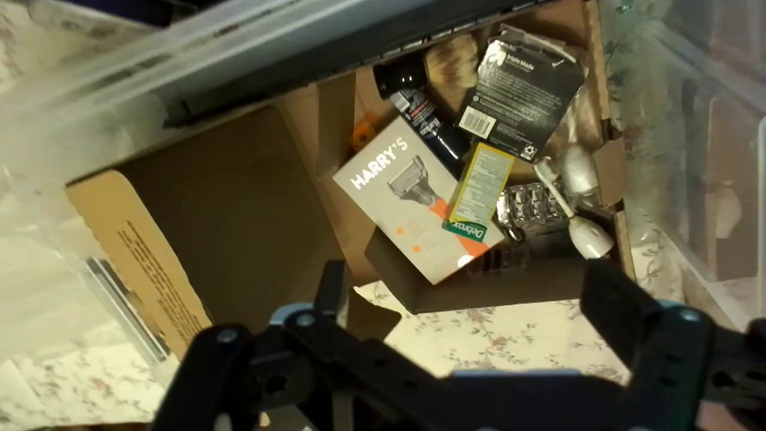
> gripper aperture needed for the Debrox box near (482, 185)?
Roughly 1.8 inches
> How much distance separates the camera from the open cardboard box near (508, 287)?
Roughly 19.6 inches
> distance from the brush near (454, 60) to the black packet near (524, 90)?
Roughly 3.0 inches
